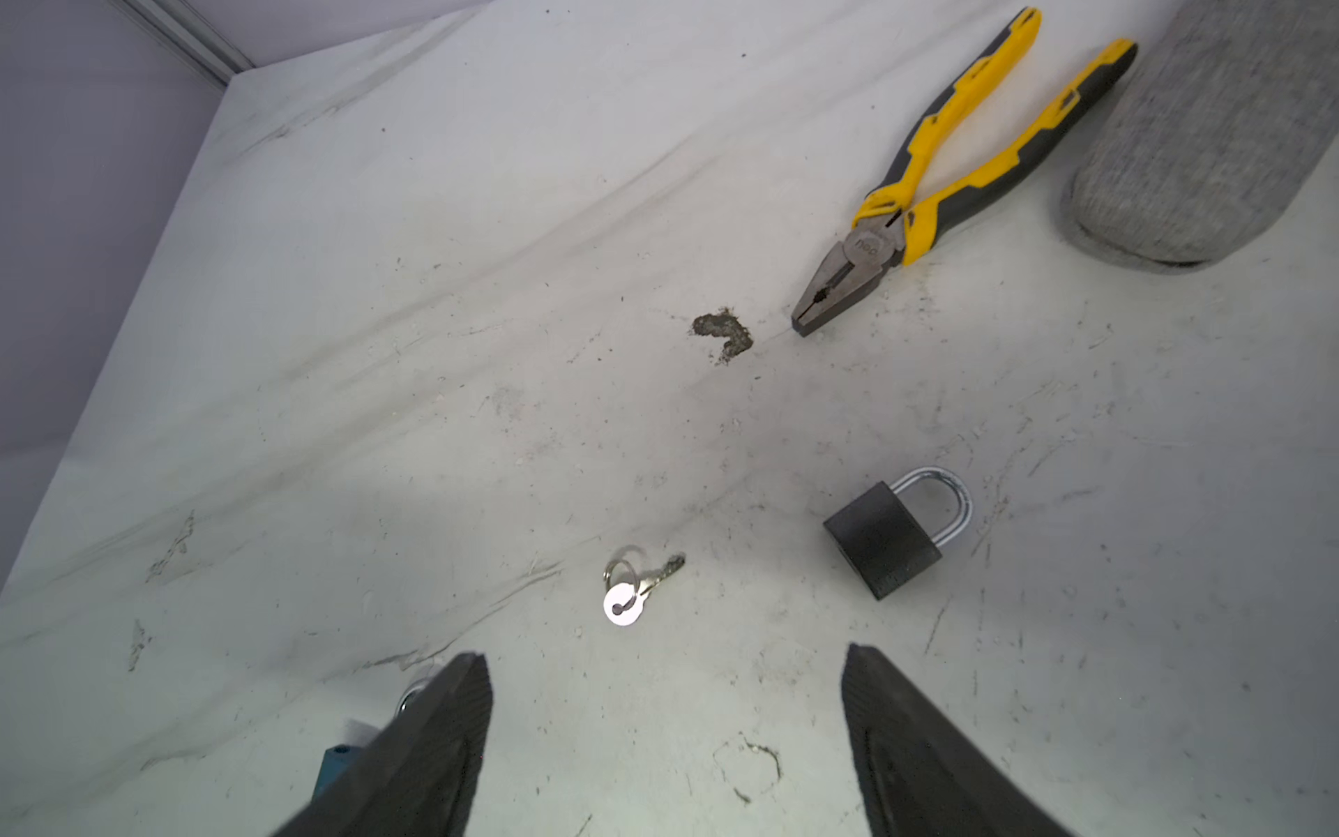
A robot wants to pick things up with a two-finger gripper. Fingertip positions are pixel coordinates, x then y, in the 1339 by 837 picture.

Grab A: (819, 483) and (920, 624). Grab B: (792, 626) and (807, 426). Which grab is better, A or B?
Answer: A

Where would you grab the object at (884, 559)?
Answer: [[855, 463], [956, 591]]

